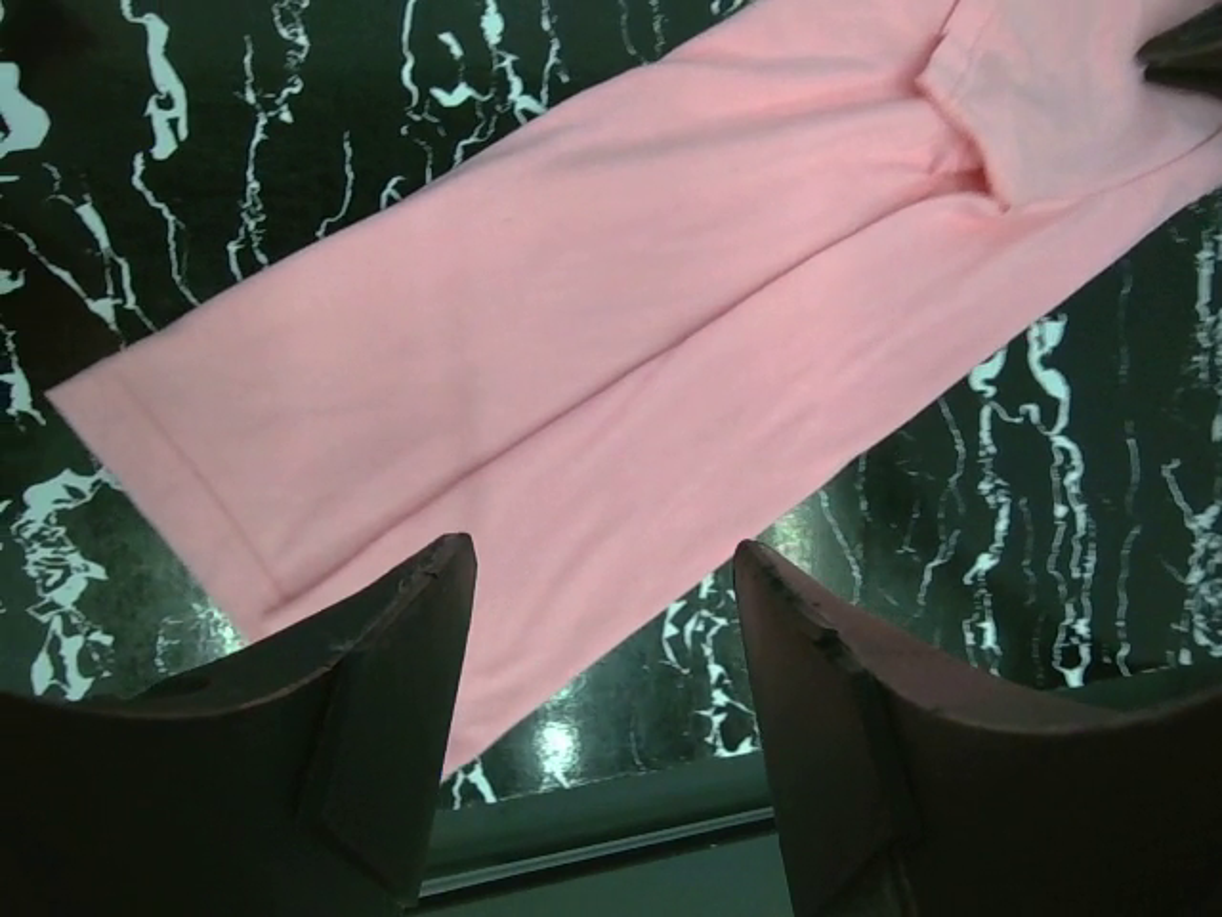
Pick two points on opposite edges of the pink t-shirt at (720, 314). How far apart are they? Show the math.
Actual size ~ 21.0 cm
Endpoints: (560, 105), (839, 468)
Size in the image = sqrt((839 - 560)**2 + (468 - 105)**2) = 458 px
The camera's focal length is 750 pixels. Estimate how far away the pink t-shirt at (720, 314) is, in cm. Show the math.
Distance from the camera = focal length * actual size / size in the image = 750 * 21.0 / 458 = 34.4 cm
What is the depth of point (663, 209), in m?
0.330
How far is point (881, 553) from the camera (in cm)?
37.7
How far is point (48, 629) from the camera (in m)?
0.277
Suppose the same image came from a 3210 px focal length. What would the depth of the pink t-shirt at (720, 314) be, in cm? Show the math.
Distance from the camera = focal length * actual size / size in the image = 3210 * 21.0 / 458 = 147.2 cm
